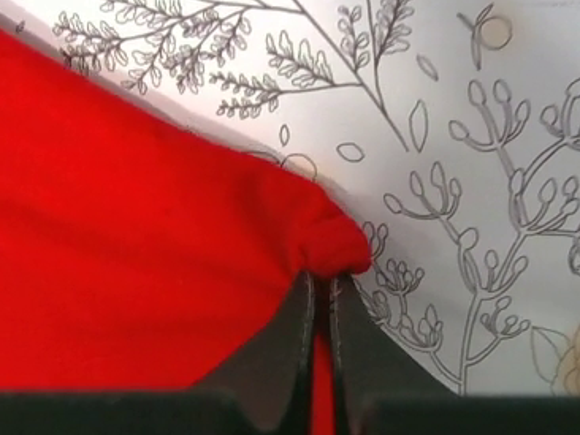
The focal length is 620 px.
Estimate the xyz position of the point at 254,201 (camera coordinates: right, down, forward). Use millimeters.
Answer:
(-8, -4, 148)

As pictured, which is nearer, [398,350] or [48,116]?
[398,350]

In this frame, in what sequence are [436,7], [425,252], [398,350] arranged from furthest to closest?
[425,252] → [436,7] → [398,350]

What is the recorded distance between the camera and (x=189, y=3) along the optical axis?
143 millimetres

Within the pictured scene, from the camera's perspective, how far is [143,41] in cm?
15.0

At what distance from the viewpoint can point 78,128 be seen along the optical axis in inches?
6.06

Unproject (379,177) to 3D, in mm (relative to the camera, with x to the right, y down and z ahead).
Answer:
(21, -9, 146)

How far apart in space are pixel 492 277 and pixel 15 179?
12.2cm

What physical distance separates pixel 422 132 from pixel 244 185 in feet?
0.141

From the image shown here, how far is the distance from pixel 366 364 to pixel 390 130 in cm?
6.8

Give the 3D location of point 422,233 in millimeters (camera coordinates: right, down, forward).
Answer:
(32, 4, 148)

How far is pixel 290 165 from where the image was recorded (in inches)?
5.94

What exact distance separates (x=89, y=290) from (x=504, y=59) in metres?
0.118

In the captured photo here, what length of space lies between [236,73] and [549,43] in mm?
70

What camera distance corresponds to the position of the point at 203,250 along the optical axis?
0.153 metres

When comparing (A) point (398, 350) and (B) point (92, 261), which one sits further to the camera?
(B) point (92, 261)

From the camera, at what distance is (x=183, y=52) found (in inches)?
5.82

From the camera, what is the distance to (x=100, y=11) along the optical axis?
150 mm

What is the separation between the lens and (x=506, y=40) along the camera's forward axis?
0.420ft

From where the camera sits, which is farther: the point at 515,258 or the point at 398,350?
the point at 515,258

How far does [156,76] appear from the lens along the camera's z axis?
152 mm

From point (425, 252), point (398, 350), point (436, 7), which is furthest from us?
point (425, 252)
